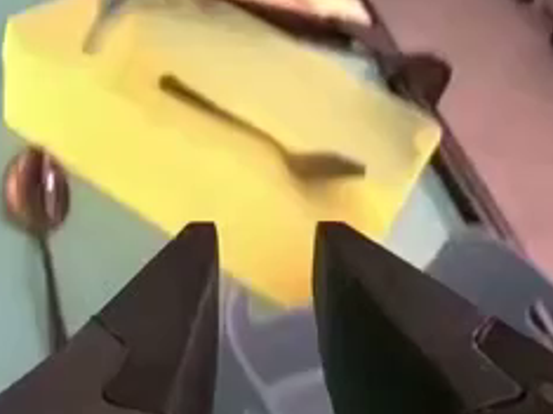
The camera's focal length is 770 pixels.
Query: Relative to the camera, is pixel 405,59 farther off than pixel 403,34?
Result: no
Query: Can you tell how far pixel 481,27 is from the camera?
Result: 356.7 cm
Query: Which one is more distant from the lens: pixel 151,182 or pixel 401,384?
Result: pixel 151,182
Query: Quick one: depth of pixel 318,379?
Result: 40.6 cm
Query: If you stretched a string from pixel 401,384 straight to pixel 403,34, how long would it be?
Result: 320.4 cm
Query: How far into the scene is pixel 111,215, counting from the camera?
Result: 45.1 cm
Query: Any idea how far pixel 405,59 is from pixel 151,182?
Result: 35.9 cm
